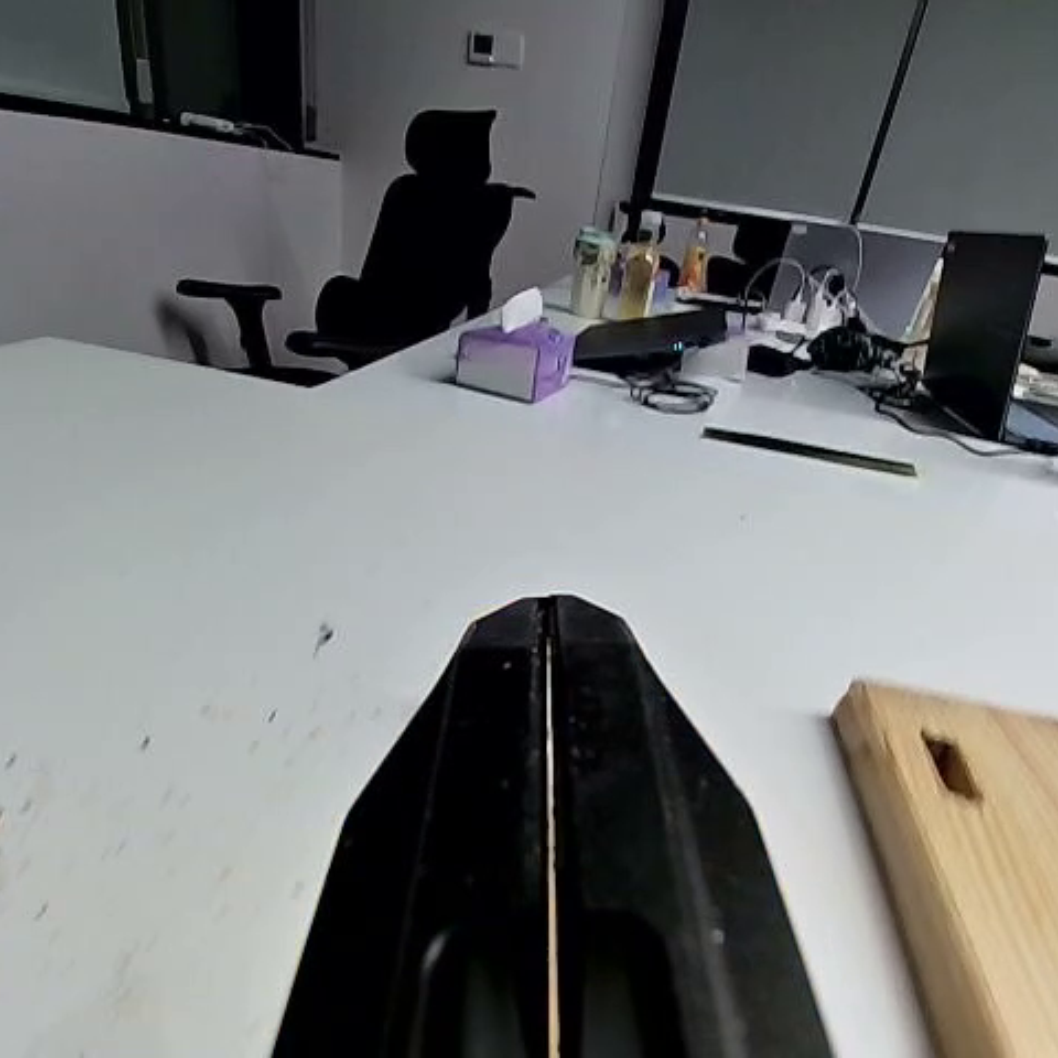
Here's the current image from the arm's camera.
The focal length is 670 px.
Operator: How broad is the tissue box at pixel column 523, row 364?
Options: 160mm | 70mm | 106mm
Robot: 70mm
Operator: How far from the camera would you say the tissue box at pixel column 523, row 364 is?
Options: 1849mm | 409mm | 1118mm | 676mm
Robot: 676mm
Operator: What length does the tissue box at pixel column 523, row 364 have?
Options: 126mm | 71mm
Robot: 126mm
